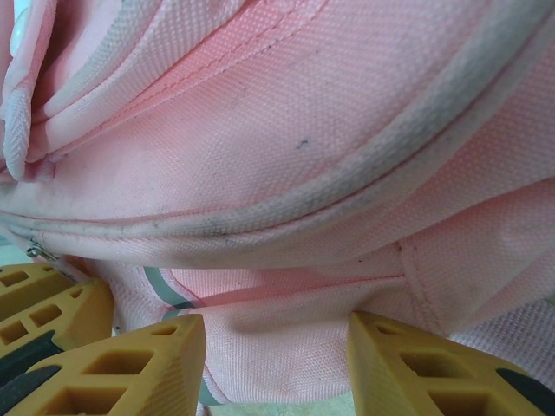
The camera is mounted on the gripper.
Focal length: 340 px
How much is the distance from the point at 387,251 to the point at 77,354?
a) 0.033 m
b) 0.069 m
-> b
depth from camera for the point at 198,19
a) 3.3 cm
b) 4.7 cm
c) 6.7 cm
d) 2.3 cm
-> c
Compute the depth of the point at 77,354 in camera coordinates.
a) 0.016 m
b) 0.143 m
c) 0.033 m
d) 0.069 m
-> d
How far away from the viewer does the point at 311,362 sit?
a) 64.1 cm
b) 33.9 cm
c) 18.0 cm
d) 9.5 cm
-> d
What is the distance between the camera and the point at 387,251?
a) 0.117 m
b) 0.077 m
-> b
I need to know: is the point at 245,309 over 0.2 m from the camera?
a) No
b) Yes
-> a
